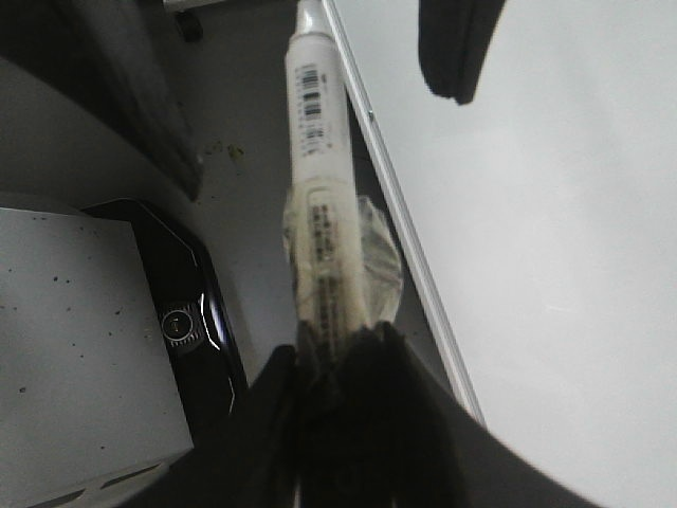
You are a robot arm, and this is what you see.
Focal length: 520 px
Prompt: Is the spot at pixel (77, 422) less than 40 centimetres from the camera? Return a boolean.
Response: false

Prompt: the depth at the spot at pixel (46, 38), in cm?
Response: 9.6 centimetres

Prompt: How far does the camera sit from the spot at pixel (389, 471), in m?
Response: 0.067 metres

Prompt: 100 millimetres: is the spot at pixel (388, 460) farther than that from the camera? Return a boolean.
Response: false

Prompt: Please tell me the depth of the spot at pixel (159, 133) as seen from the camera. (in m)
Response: 0.118 metres

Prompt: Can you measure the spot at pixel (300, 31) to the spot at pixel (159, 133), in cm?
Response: 4.5 centimetres

